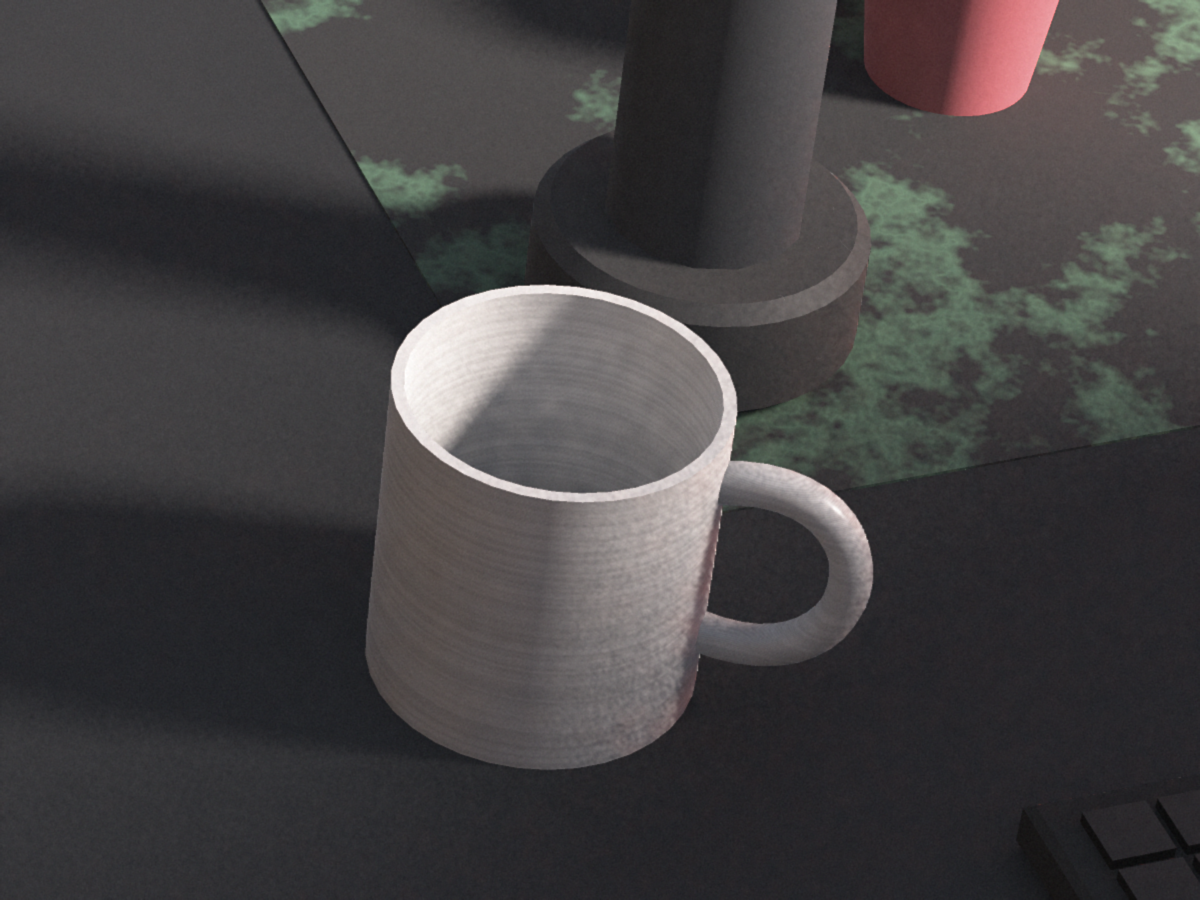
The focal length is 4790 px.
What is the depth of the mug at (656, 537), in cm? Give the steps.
Real span ≈ 11.2 cm
Endpoints: (378, 511), (871, 558)
Span in the image = sqrt((871 - 378)^2 + (558 - 511)^2) = 495 px
Depth = focal length * real span / span in the image = 4790 * 11.2 / 495 = 108.4 cm
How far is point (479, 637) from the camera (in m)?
1.072
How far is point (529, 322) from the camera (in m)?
1.106
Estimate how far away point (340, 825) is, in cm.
107.3
